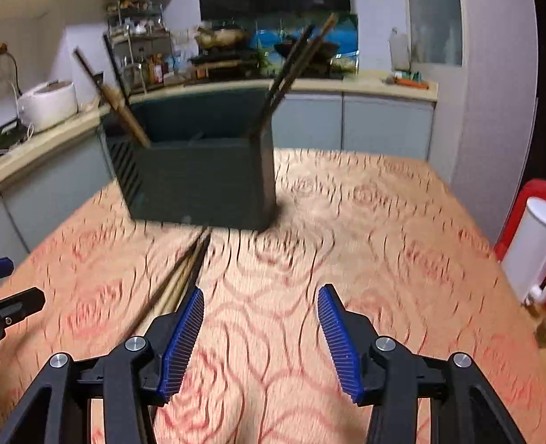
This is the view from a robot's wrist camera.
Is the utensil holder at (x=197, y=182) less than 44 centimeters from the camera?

yes

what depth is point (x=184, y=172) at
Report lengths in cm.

29.7 centimeters

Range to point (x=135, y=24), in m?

1.077 meters

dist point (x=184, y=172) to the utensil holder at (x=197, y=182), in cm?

1.9 centimeters

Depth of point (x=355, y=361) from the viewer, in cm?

6.6 centimeters

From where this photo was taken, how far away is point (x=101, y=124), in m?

0.283 meters

